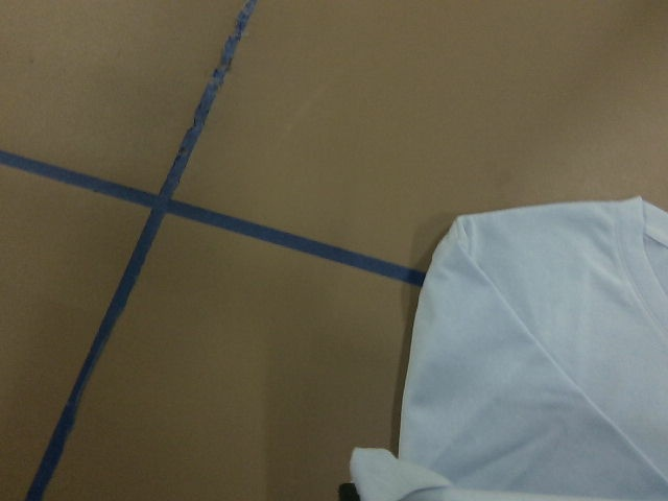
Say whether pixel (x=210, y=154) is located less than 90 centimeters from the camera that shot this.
Yes
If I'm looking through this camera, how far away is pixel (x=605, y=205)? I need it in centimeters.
33.4 centimeters
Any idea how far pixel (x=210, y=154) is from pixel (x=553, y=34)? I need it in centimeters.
28.3 centimeters
